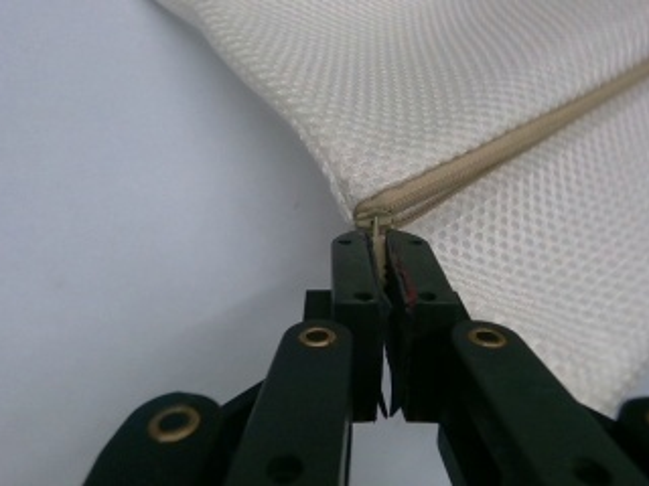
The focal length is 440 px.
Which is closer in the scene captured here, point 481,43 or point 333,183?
point 333,183

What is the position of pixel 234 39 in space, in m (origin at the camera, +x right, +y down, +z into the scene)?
(-0.037, -0.083, 0.178)

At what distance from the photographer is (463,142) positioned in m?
0.162

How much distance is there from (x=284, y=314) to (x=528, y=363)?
9.4 cm

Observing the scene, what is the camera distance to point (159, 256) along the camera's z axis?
14.9cm

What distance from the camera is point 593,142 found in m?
0.194

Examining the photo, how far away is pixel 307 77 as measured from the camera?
0.173 m

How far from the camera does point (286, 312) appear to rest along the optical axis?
14.7cm

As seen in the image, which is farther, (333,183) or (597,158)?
(597,158)

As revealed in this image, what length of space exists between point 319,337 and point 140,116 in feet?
0.477

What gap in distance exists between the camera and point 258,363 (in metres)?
0.137

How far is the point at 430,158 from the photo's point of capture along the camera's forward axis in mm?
152

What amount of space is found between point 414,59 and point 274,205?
0.093 metres

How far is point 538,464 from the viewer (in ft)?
0.154

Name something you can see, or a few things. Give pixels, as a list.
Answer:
- cream mesh zippered bag (534,132)

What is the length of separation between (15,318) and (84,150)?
0.067 m

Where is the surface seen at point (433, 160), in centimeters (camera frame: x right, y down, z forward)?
(3.7, -2.8, 15.1)
